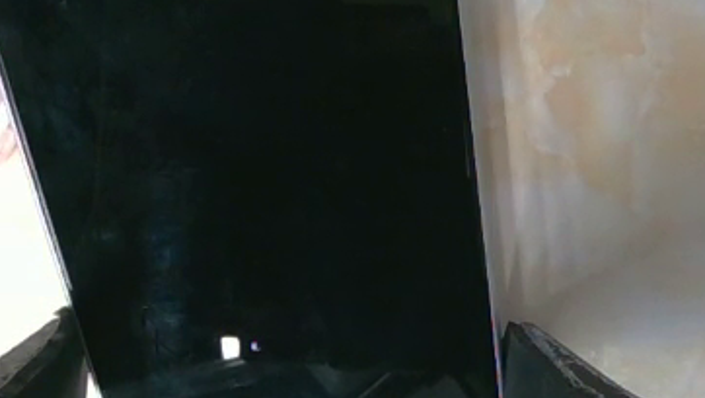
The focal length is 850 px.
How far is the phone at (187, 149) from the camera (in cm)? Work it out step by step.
Physical size ≈ 6.9 cm
Opposite edges: (30, 168), (467, 116)
Apparent size = √((467 − 30)² + (168 − 116)²) = 440 px
Depth = focal length × physical size / apparent size = 850 × 6.9 / 440 = 13.3 cm
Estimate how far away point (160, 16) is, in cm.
12.3
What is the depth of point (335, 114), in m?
0.128
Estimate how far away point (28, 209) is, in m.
0.205
